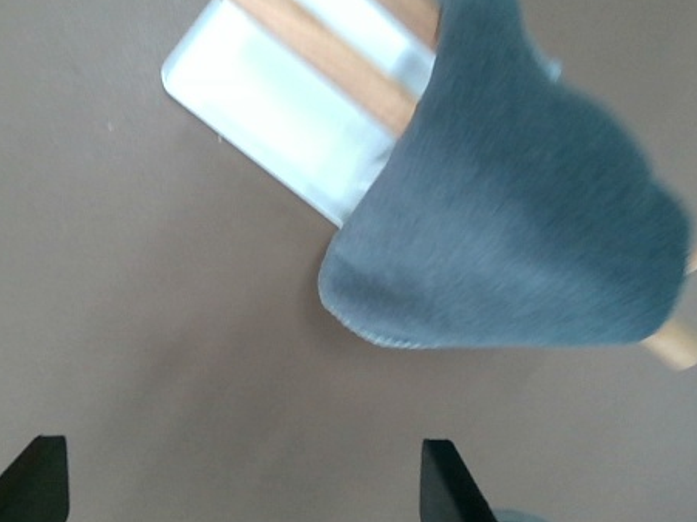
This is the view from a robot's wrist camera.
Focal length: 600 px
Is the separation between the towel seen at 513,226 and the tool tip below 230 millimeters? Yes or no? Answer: yes
